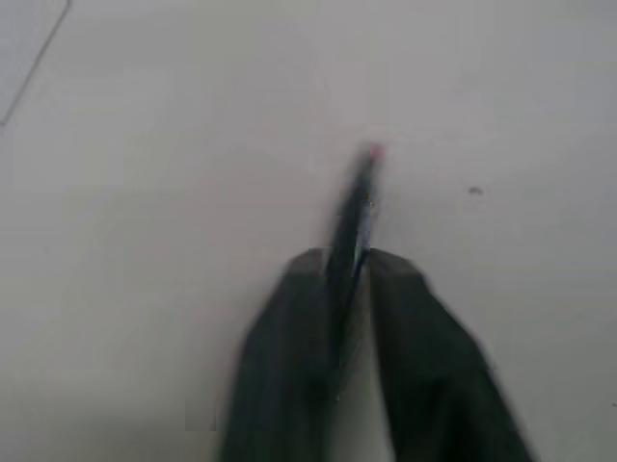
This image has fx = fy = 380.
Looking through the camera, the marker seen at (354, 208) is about 10.6 cm away.
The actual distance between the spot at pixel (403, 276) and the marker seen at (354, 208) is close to 3.3 cm.
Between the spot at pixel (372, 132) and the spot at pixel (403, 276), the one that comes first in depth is the spot at pixel (403, 276).
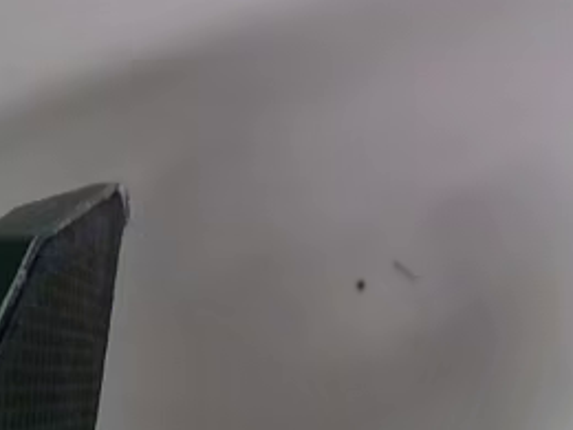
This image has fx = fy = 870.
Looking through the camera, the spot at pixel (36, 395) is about 7.2 cm away.
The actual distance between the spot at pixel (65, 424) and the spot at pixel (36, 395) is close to 0.8 cm.
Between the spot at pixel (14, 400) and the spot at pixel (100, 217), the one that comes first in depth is the spot at pixel (14, 400).
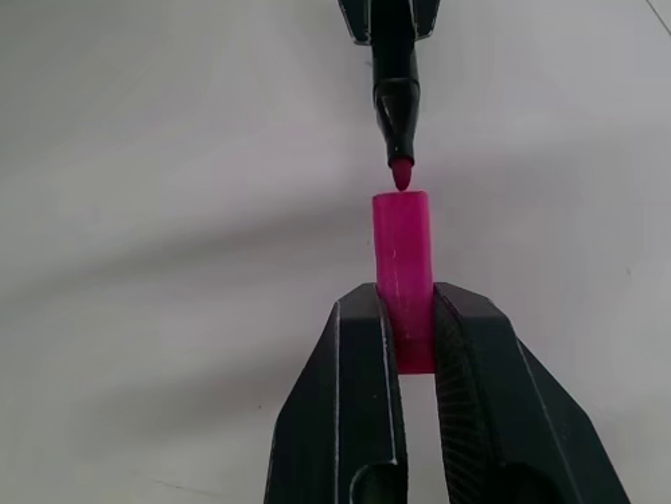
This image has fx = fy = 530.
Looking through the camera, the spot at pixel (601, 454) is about 6.1 cm away.
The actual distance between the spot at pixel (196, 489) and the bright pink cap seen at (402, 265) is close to 8.3 cm.
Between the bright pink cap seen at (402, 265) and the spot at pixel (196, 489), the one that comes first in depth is the bright pink cap seen at (402, 265).
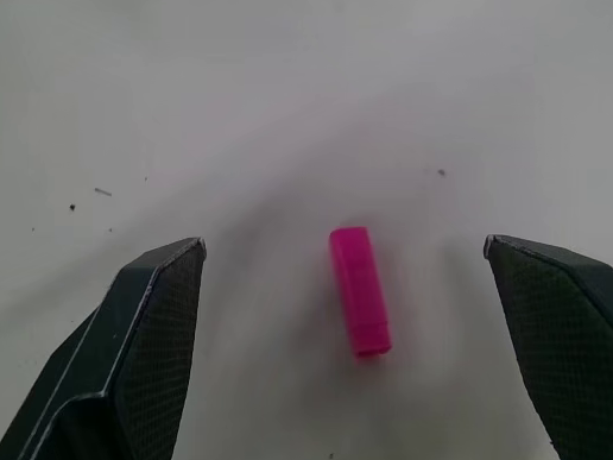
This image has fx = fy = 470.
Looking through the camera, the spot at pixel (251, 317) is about 12.0 cm away.
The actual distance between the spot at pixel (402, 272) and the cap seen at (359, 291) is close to 1.6 cm.
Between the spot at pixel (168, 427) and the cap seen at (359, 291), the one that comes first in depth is the spot at pixel (168, 427).
